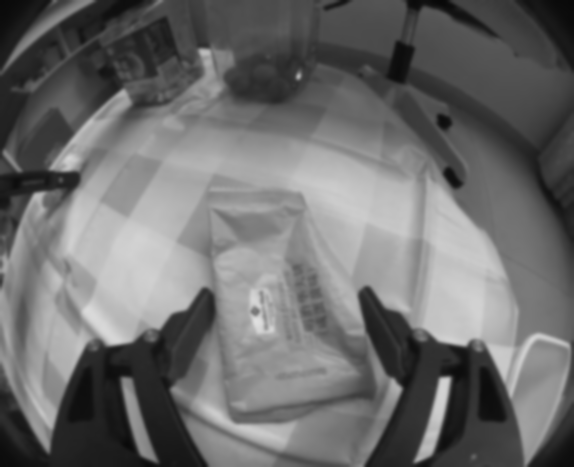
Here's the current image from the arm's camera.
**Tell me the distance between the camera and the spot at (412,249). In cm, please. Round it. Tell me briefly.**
The depth at the spot at (412,249) is 12 cm.

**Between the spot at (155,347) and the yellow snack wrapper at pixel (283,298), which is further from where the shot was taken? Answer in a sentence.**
Of the yellow snack wrapper at pixel (283,298) and the spot at (155,347), the more remote from the camera is the yellow snack wrapper at pixel (283,298).

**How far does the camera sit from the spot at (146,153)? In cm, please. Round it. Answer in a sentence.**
The spot at (146,153) appears at a camera distance of 17 cm.

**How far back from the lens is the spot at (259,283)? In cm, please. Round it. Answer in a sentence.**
The distance between the lens and the spot at (259,283) is 11 cm.

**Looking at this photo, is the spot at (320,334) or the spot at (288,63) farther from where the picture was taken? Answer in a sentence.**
Of the spot at (320,334) and the spot at (288,63), the camera is farther from the spot at (288,63).

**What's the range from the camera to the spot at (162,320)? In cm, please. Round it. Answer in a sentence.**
The photo places the spot at (162,320) at a depth of 11 cm.

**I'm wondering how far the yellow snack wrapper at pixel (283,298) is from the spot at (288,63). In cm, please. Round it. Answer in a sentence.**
The yellow snack wrapper at pixel (283,298) lies at a distance from the spot at (288,63) of about 20 cm.

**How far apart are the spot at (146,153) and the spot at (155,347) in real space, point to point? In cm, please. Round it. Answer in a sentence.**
The actual distance between the spot at (146,153) and the spot at (155,347) is close to 18 cm.

